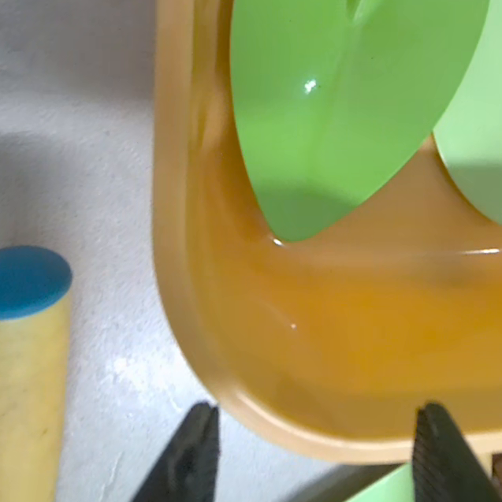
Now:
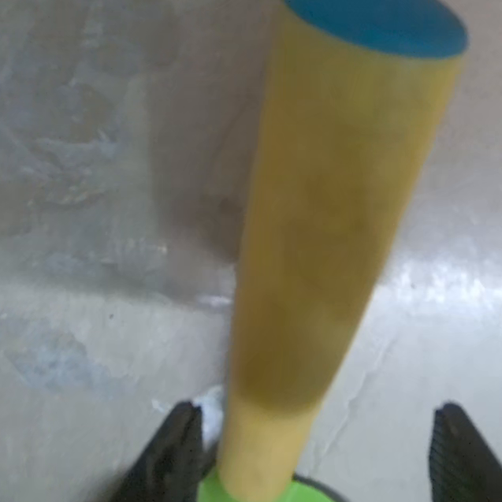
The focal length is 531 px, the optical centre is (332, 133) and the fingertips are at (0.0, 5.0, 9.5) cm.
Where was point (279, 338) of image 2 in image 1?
out of view
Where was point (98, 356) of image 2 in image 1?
out of view
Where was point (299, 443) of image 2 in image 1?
out of view
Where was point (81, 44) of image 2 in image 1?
out of view
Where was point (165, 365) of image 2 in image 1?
out of view
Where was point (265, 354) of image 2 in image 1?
out of view
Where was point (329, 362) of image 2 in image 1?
[34, 488]
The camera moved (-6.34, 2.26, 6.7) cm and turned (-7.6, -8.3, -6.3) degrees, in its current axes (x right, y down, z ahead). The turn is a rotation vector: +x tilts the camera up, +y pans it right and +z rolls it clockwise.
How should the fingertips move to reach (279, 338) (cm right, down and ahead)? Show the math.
Same point in image 1: out of view, so can't triangulate
Estimated depth ≈ 8.7 cm
Right of the camera ≈ -0.9 cm
Down from the camera ≈ 3.1 cm
From the fingertips = (right, down, depth) - fingertips = (-0.9, 3.1, 8.7) - (0.0, 5.0, 9.5) = (-0.9, -1.9, -0.8) cm
Is that point where the fingertips would close? no
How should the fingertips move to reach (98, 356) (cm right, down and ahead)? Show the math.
Same point in image 1: out of view, so can't triangulate
Estimated depth ≈ 11.5 cm
Right of the camera ≈ -5.1 cm
Down from the camera ≈ 4.5 cm
From the fingertips = (right, down, depth) - fingertips = (-5.1, 4.5, 11.5) - (0.0, 5.0, 9.5) = (-5.1, -0.5, 2.0) cm
Is that point where the fingertips would close? no
